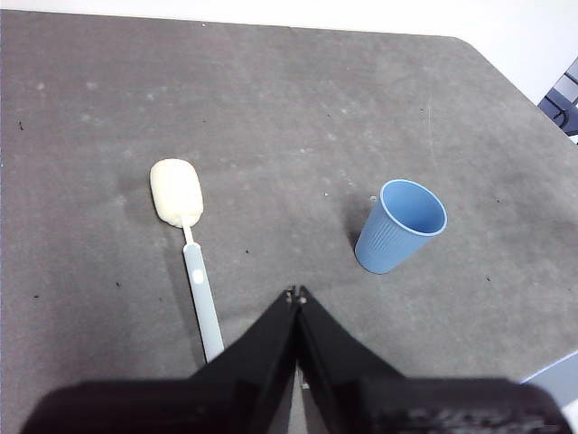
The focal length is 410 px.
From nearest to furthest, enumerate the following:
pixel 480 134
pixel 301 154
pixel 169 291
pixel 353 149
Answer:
pixel 169 291, pixel 301 154, pixel 353 149, pixel 480 134

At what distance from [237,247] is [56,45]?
1.415 feet

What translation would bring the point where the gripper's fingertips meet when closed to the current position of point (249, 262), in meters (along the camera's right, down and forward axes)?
(-0.055, 0.026, 0.354)

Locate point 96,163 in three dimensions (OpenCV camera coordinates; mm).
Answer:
(-246, -67, 508)

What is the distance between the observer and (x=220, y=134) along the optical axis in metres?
0.61

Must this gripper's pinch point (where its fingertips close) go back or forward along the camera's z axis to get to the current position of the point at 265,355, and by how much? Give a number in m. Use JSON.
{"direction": "back", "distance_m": 0.046}

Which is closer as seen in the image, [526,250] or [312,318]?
[312,318]

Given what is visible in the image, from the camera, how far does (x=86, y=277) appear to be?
0.42 m

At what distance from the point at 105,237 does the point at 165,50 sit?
38.9 centimetres

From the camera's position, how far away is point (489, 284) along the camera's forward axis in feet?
1.91

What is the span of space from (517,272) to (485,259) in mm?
54

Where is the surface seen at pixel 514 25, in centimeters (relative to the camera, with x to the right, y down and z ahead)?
(62.0, -54.6, 116.9)

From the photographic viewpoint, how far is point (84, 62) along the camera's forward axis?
61.3 centimetres

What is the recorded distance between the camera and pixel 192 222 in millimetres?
478

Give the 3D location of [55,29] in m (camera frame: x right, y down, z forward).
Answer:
(-0.375, -0.294, 0.641)

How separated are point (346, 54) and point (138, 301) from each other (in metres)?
0.68

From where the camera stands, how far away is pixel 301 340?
0.11 metres

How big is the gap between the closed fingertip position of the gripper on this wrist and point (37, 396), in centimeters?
32.3

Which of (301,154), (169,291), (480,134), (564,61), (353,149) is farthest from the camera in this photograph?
(564,61)

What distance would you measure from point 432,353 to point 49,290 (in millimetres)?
415

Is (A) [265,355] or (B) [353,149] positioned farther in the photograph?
(B) [353,149]

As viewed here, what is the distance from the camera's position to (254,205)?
543mm

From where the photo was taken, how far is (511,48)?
125.0cm

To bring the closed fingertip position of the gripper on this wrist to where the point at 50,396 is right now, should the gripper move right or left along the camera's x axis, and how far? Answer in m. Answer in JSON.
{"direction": "left", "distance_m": 0.033}

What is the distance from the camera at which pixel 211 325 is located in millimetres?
413

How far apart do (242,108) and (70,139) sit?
0.834 ft

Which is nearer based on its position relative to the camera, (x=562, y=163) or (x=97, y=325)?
(x=97, y=325)
